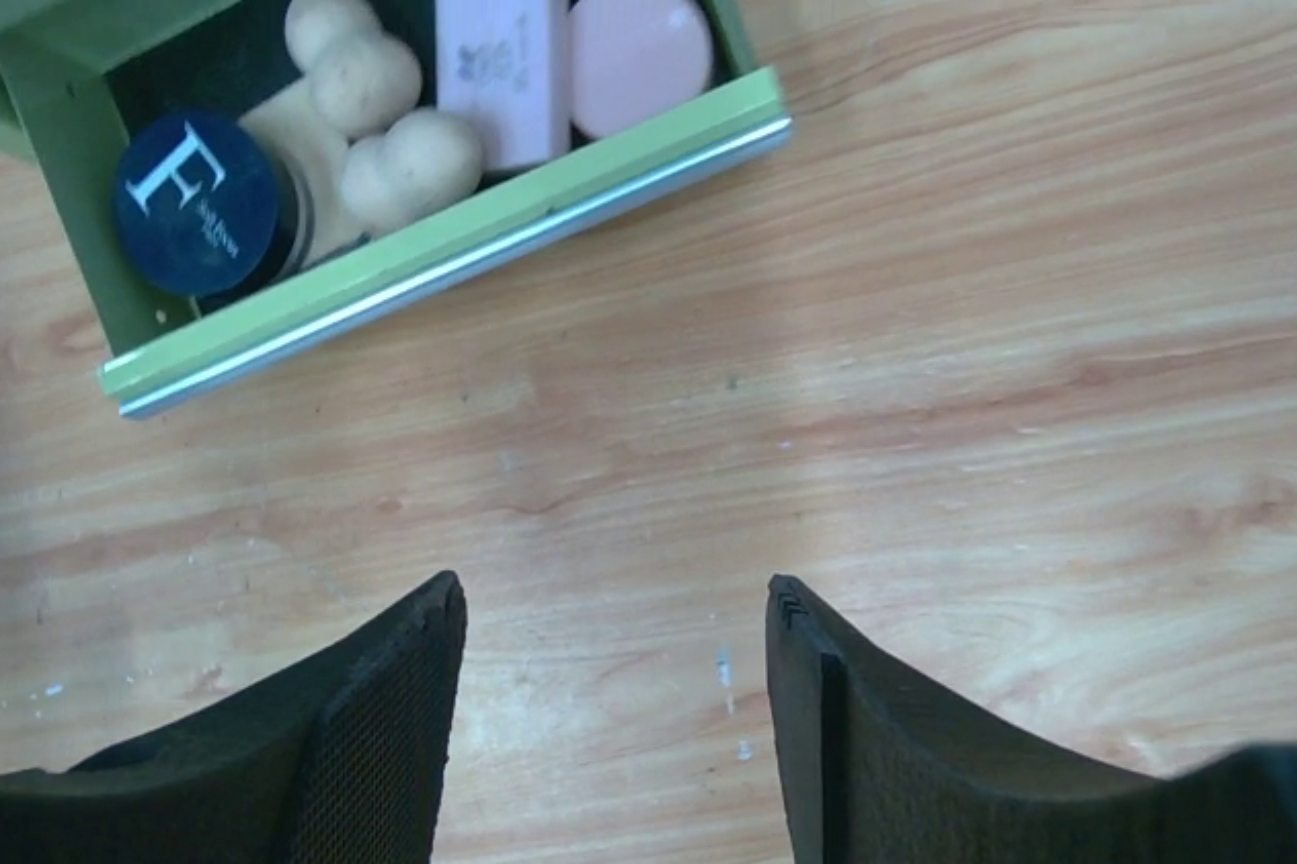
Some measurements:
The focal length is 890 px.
Measured across, the dark compact located at (210, 200) comes to sixty-seven millimetres.
